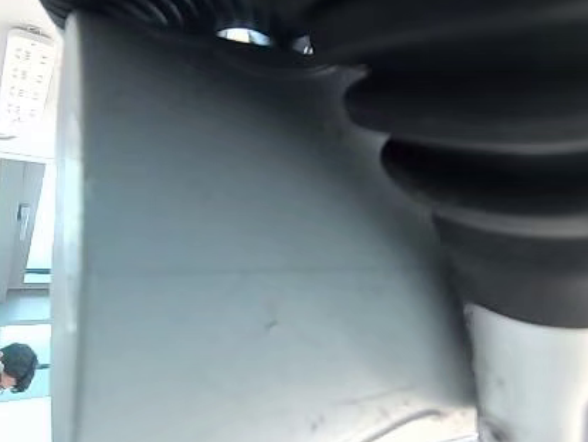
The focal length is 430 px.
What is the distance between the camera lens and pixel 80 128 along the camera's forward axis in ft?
0.216

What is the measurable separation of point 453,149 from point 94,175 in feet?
0.174

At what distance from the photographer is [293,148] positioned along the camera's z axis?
0.252 feet

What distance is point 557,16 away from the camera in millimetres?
42

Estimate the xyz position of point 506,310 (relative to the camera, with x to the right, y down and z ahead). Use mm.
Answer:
(33, 14, 70)

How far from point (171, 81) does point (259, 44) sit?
2.1cm

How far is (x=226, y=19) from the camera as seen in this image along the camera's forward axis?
0.081m

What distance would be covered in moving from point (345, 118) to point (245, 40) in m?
0.028

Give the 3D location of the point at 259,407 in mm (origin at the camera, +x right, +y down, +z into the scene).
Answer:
(-6, 30, 72)

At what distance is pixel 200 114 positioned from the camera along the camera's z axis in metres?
0.073

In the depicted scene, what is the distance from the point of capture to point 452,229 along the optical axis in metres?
0.069

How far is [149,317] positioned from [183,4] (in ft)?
0.180

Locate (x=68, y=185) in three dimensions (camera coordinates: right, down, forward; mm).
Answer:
(-35, -6, 65)

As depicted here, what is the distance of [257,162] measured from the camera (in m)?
0.074

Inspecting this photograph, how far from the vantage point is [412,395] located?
8.1cm

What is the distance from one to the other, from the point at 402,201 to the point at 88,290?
57 mm

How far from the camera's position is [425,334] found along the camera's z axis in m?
0.082
